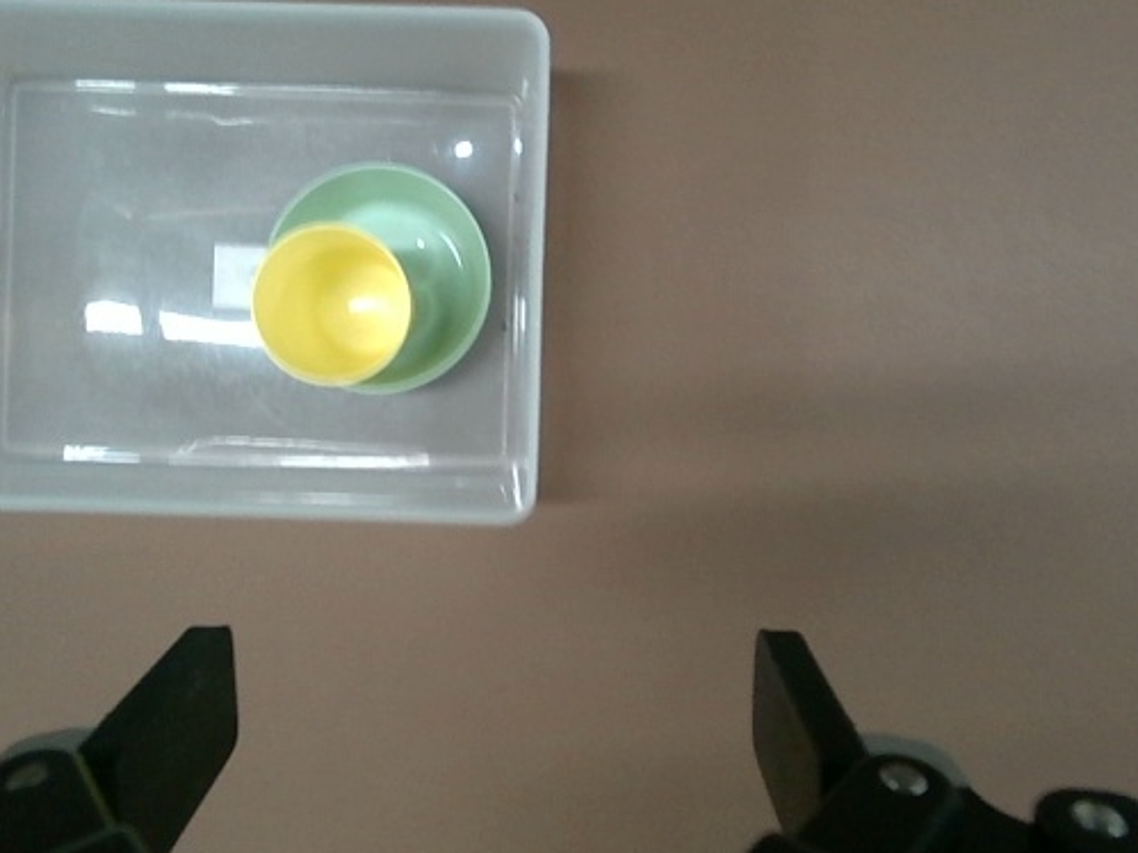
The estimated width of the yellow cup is 0.075 m.
